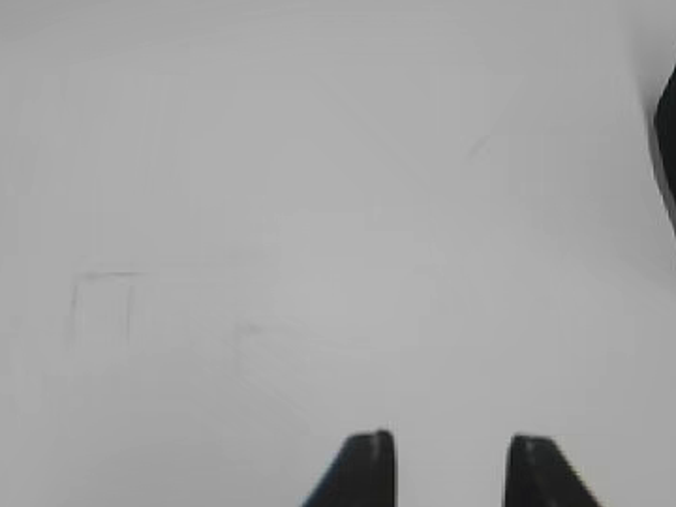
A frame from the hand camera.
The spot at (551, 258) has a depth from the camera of 39.2 centimeters.
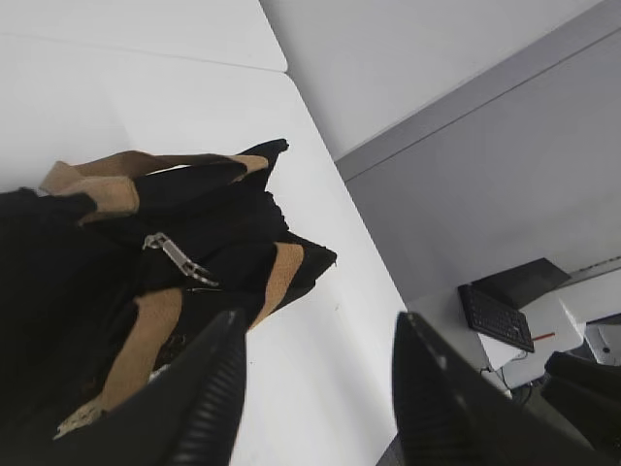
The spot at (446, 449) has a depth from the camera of 8.0 centimeters.
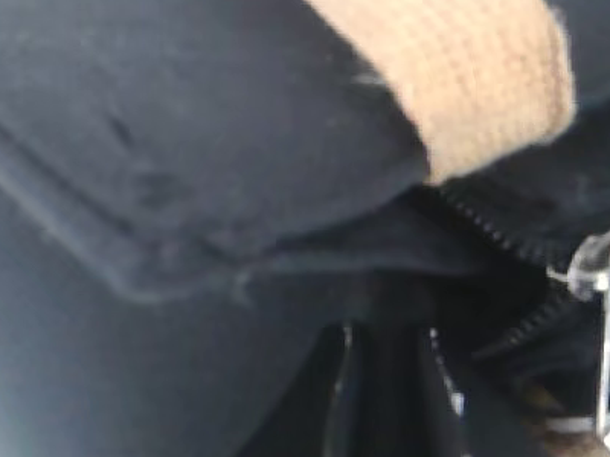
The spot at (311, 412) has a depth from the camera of 9.1 centimeters.
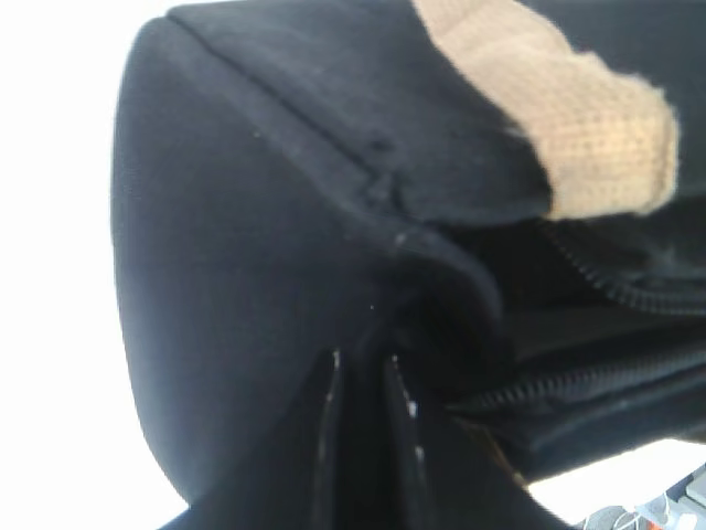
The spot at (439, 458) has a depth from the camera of 7.8 centimeters.
